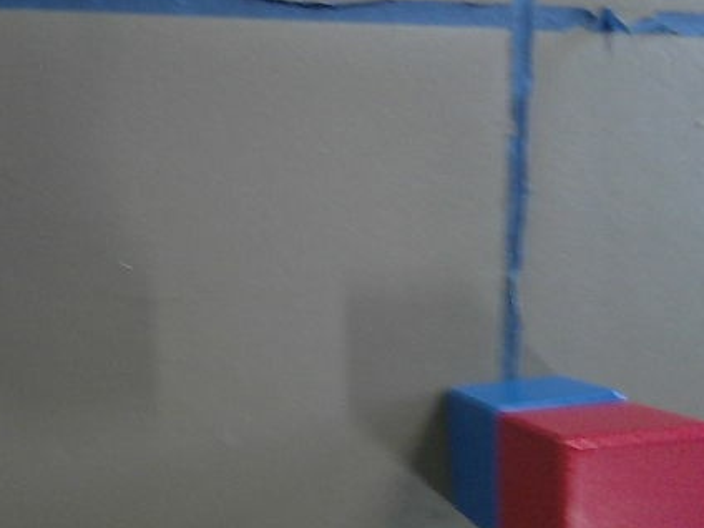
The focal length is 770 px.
Q: What's the camera's distance to the spot at pixel x=688, y=2? Report lengths in inches.
A: 13.4 in
Q: What's the camera's distance to the spot at pixel x=58, y=254? Report lengths in inches.
A: 11.2 in
Q: What's the camera's distance to the spot at pixel x=17, y=77? Report lengths in inches.
A: 11.1 in
Q: What's the camera's distance to the spot at pixel x=228, y=342? Report lengths in inches.
A: 11.7 in
Q: What's the camera's distance to the spot at pixel x=268, y=376? Report lengths in inches.
A: 11.8 in
Q: What's the camera's distance to the spot at pixel x=221, y=62? Report lengths in inches.
A: 11.7 in
Q: What's the camera's distance to the spot at pixel x=341, y=371? Report lengths in inches.
A: 12.1 in
Q: How far is the spot at pixel x=17, y=77 from the spot at pixel x=688, y=2? Report lengths in inches.
A: 10.7 in
